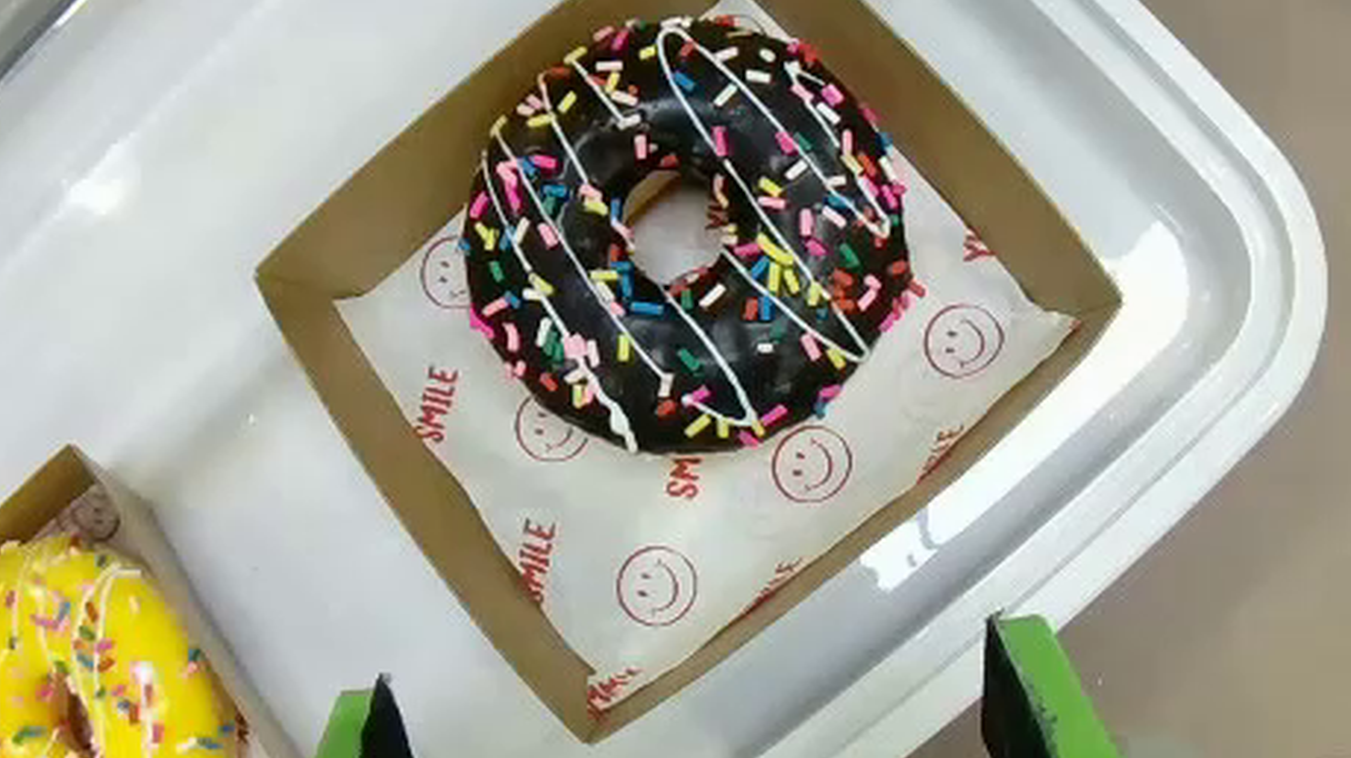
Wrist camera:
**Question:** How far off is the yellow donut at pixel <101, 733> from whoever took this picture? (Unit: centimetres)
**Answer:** 21.7 centimetres.

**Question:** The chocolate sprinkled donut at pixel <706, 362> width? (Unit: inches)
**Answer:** 3.5 inches.

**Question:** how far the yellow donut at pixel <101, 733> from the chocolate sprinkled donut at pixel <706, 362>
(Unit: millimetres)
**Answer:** 168 millimetres.

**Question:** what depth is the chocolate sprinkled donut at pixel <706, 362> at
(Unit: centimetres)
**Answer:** 20.7 centimetres.

